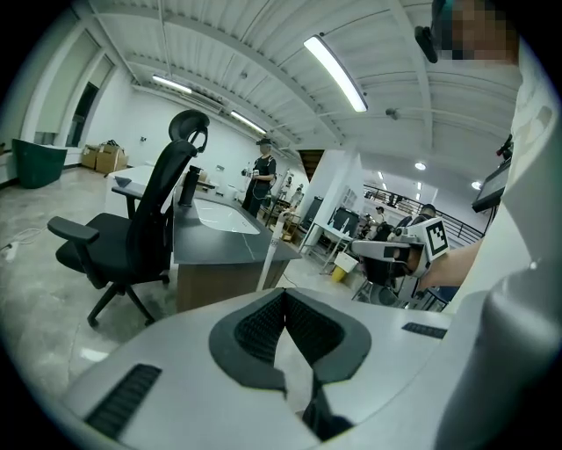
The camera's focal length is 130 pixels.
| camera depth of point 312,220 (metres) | 3.226 |
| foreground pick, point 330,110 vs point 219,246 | point 219,246 |
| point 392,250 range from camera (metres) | 0.184 |
